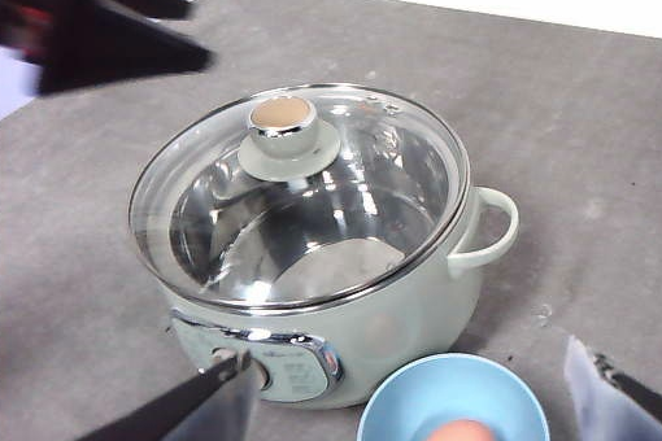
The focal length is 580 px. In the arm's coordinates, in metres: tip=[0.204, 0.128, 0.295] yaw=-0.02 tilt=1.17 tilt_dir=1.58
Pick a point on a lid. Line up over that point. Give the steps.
Lid: at (382, 191)
Spot straight below the gripper: below the image
Error right in the image ≈ -0.041 m
Error up in the image ≈ 0.316 m
Image right, in the arm's axes = (cos(yaw), sin(yaw)) = (cos(-0.02), sin(-0.02)) = (1.000, -0.020)
Image up, in the arm's axes = (-sin(yaw), cos(yaw)) = (0.020, 1.000)
Move = error right * image right + error up * image up = -0.041 * (1.000, -0.020) + 0.316 * (0.020, 1.000) = (-0.035, 0.317) m
New position = tip + move = (0.204, 0.128) + (-0.035, 0.317) = (0.169, 0.445) m
Length of the move = sqrt((-0.035)^2 + 0.317^2) = 0.319 m
Lined up already (within 0.02 m)? 0.319 >= 0.02, so no
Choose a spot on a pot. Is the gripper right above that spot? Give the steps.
Pot: at (419, 308)
Spot straight below the gripper: below the image
Error right in the image ≈ -0.008 m
Error up in the image ≈ 0.171 m
Image right, in the arm's axes = (cos(yaw), sin(yaw)) = (cos(-0.02), sin(-0.02)) = (1.000, -0.020)
Image up, in the arm's axes = (-sin(yaw), cos(yaw)) = (0.020, 1.000)
Move = error right * image right + error up * image up = -0.008 * (1.000, -0.020) + 0.171 * (0.020, 1.000) = (-0.005, 0.171) m
New position = tip + move = (0.204, 0.128) + (-0.005, 0.171) = (0.199, 0.299) m
Length of the move = sqrt((-0.005)^2 + 0.171^2) = 0.171 m
Lined up (within 0.02 m)? 0.171 >= 0.02, so no
